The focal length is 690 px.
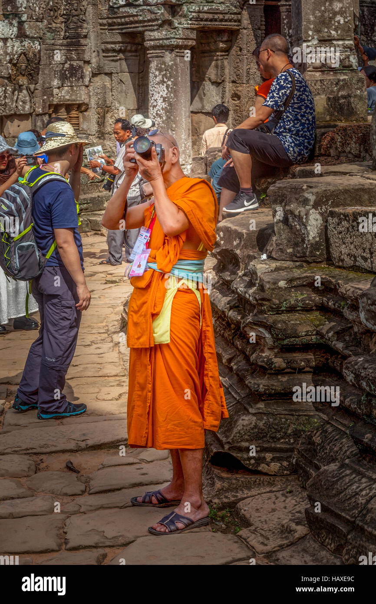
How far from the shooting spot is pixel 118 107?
13.7 metres

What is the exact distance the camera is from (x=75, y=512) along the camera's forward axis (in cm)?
332

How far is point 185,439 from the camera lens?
302 cm

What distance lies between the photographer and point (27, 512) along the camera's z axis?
3311 millimetres

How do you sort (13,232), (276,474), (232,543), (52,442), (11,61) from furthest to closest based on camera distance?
(11,61) → (13,232) → (52,442) → (276,474) → (232,543)

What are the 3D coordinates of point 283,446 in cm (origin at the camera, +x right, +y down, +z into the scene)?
(48, 72, 342)

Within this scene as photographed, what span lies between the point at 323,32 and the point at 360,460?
3.52 meters

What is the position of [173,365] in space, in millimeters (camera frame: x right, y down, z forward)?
(-67, 281, 3053)

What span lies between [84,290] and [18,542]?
1.87 m

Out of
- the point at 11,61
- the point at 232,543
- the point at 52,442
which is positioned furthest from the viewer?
the point at 11,61

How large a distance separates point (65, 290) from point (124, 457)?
3.94 feet

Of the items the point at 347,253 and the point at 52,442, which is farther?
the point at 52,442

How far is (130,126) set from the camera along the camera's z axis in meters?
8.81

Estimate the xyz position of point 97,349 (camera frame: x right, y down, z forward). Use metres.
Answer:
(-0.82, 0.42, 6.18)

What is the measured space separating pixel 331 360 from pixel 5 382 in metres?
2.94

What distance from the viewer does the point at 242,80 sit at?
43.8ft

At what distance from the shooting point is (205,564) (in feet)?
8.82

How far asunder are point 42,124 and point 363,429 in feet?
36.5

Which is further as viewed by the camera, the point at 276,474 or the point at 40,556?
the point at 276,474

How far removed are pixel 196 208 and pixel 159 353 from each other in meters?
0.67

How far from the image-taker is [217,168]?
7.08 m

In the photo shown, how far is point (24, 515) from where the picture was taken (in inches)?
129

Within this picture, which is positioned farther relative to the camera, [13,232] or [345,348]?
[13,232]
